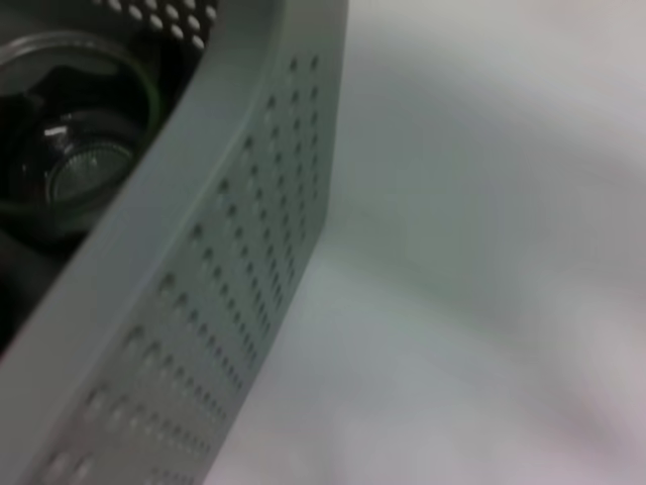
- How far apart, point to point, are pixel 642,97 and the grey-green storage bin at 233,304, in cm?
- 21.9 centimetres
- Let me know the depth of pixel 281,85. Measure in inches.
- 4.7 inches
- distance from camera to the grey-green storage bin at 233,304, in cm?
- 15.0 centimetres
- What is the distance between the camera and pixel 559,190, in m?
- 0.255 metres
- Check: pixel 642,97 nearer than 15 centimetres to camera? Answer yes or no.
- No
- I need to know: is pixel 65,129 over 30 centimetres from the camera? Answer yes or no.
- No
